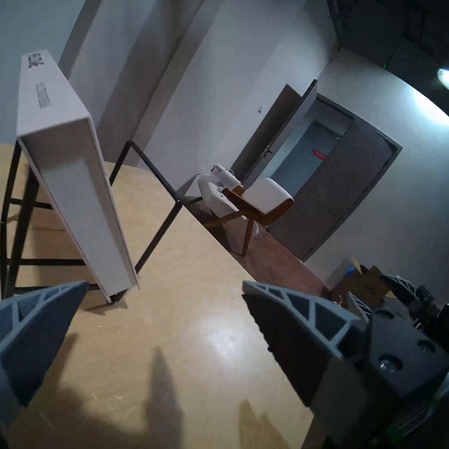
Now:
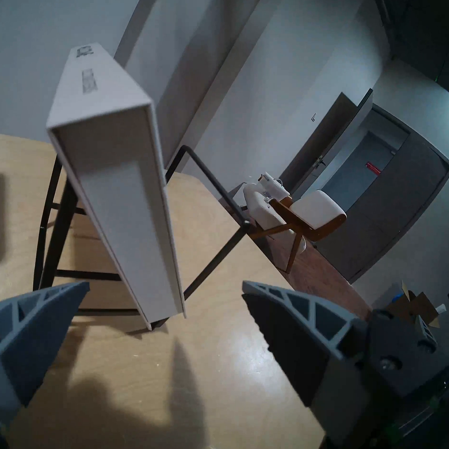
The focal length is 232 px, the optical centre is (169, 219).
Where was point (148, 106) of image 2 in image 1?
[88, 119]
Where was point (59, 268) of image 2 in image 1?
[23, 257]
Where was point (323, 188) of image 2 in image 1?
[272, 175]
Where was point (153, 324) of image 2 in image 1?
[112, 298]
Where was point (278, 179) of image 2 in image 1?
[229, 169]
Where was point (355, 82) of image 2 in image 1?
[300, 73]
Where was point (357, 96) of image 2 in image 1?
[302, 87]
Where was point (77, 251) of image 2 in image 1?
[37, 241]
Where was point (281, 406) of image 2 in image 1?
[234, 362]
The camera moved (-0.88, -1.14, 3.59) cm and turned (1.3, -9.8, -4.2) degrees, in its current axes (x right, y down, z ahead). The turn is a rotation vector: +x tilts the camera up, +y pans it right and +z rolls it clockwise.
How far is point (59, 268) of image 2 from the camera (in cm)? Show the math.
In image 1: (23, 257)
Lens distortion: too large to triangulate
Depth ≈ 22.3 cm
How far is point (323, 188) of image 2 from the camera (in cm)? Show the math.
In image 1: (272, 175)
Lens distortion: too large to triangulate
Depth ≈ 492.7 cm
